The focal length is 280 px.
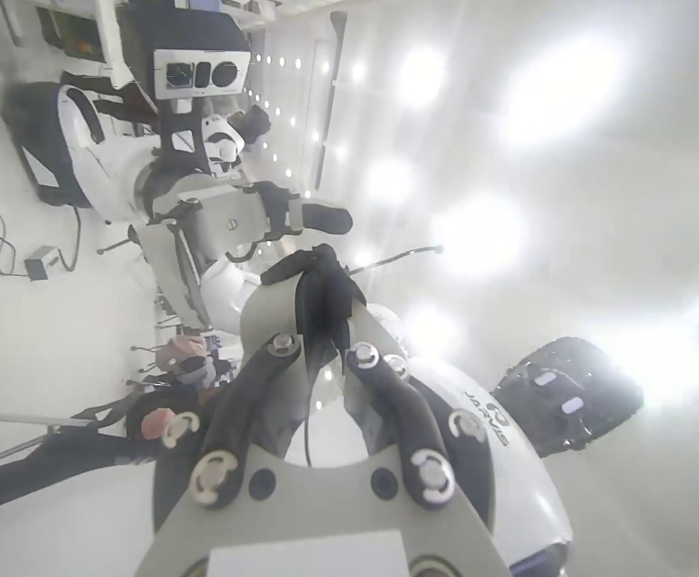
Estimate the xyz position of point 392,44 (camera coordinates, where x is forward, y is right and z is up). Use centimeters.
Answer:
(443.5, 66.0, 385.9)

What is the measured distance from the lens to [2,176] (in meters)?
1.294

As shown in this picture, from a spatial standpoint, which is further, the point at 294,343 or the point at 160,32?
the point at 160,32

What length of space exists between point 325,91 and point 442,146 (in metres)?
2.878

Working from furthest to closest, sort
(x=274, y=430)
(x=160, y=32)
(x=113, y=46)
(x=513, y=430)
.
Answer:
(x=113, y=46), (x=513, y=430), (x=160, y=32), (x=274, y=430)

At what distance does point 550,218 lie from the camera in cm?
341.0

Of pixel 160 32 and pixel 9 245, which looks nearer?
pixel 160 32

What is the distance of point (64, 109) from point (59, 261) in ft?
3.125

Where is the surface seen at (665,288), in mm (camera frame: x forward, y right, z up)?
(2833, 2907, 7)

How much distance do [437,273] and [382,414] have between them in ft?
15.303

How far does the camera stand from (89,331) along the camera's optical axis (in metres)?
2.178

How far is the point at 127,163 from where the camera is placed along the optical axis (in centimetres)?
22.9

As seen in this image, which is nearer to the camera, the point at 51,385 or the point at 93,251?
the point at 51,385

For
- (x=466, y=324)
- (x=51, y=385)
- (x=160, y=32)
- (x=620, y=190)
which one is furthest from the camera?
(x=466, y=324)

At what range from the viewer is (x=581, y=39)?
2.990 m

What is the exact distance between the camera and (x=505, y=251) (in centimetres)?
381.3

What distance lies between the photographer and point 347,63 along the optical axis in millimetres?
5085

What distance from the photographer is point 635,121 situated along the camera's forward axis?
2.800 metres

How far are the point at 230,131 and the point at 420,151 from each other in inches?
130.24

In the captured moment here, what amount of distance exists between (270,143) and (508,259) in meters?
5.734

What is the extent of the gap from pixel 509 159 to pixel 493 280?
1.534 meters

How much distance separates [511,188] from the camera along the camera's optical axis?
3.652 m

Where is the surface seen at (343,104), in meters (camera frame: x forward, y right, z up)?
(5.305, -0.144, 3.505)
